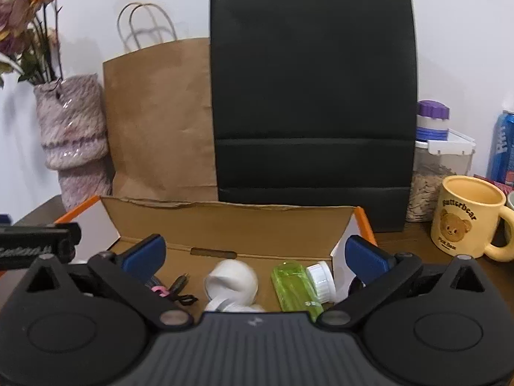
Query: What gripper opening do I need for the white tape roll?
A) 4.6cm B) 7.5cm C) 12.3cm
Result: A
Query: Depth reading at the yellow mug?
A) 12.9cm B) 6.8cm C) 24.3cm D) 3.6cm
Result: C
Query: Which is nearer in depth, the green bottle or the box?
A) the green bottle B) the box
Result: A
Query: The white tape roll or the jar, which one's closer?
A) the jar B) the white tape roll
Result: B
